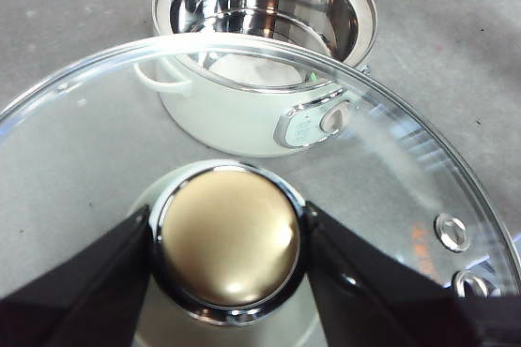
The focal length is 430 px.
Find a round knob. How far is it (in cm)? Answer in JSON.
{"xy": [230, 233], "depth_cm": 10.6}
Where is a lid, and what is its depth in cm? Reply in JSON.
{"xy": [56, 170], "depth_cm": 48.7}
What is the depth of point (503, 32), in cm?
64.4
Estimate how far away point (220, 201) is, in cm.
11.0
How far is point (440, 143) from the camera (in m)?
0.180
